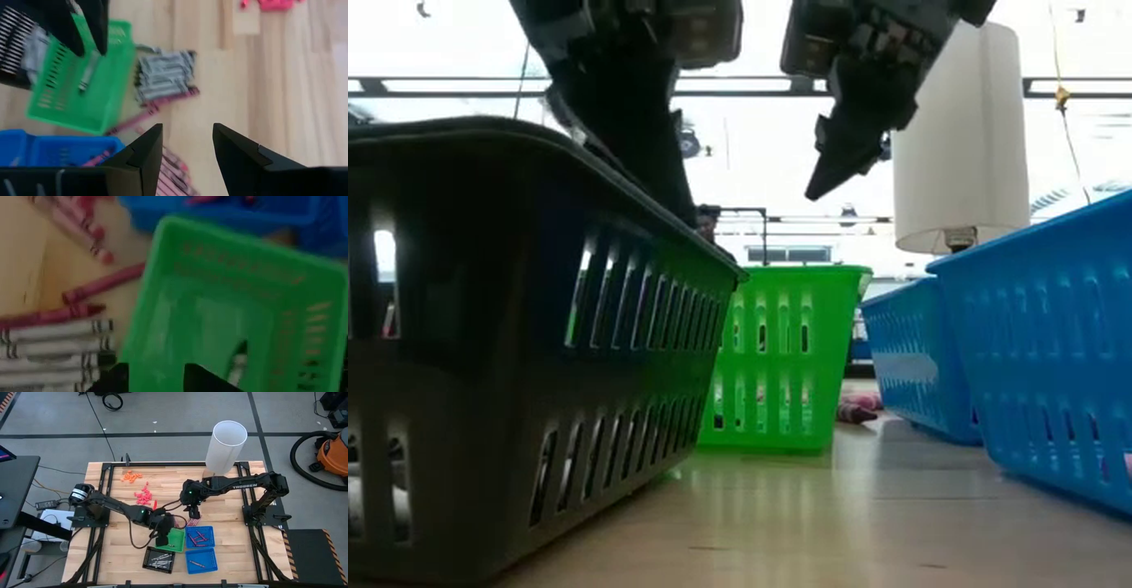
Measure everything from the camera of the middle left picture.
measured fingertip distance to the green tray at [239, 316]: 121 mm
